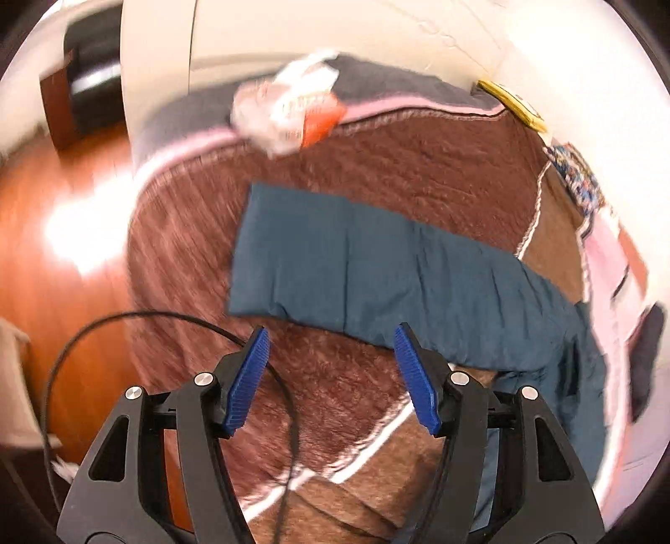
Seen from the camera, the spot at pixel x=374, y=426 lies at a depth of 17 centimetres.
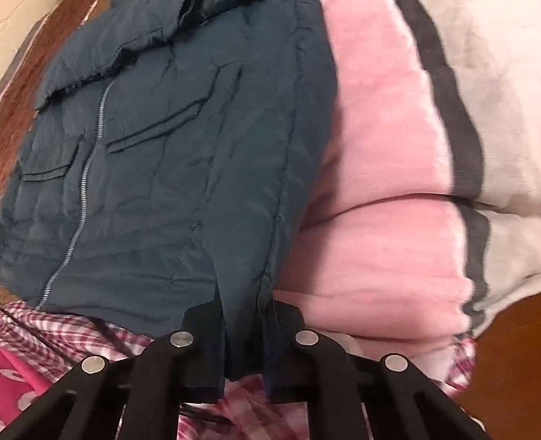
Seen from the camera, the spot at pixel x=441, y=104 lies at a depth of 17 centimetres.
